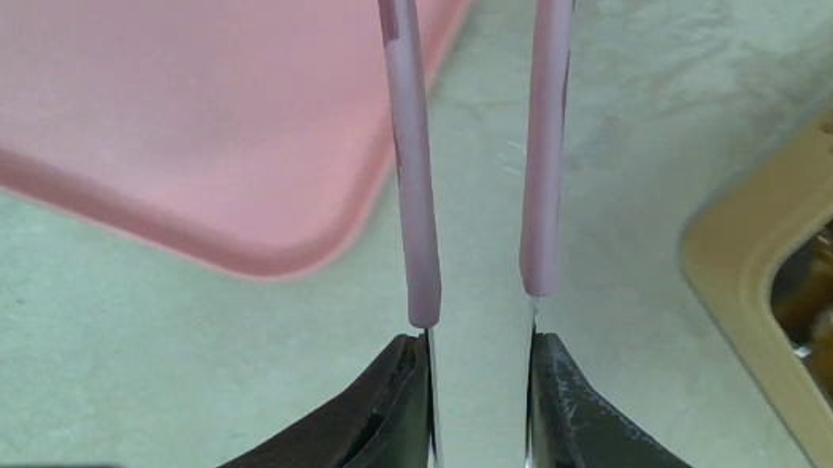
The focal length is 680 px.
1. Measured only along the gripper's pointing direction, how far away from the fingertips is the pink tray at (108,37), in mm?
104 mm
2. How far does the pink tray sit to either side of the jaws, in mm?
left 119 mm
